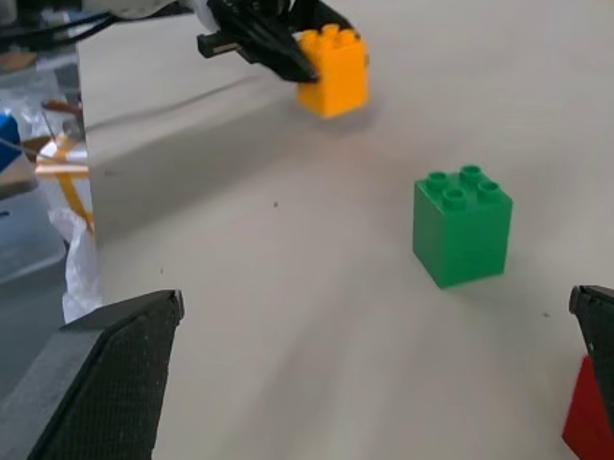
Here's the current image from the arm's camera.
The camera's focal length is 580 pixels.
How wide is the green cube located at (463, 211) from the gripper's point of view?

That'd be about 4.0 centimetres.

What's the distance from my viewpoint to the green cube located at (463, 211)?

The camera is 22.8 centimetres from the green cube located at (463, 211).

